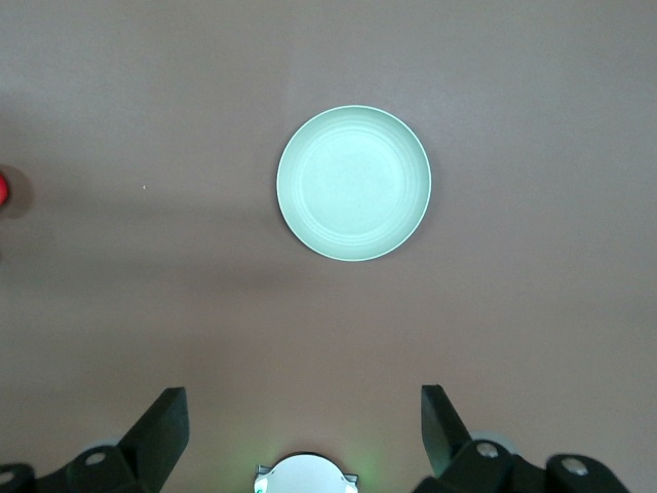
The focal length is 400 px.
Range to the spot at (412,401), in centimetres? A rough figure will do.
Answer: About 68 centimetres.
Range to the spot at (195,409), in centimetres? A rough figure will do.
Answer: About 69 centimetres.
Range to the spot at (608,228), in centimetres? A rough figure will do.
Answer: About 61 centimetres.
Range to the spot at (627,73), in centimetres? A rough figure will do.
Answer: About 56 centimetres.
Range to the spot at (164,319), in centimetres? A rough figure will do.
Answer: About 65 centimetres.
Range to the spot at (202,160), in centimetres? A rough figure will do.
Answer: About 59 centimetres.
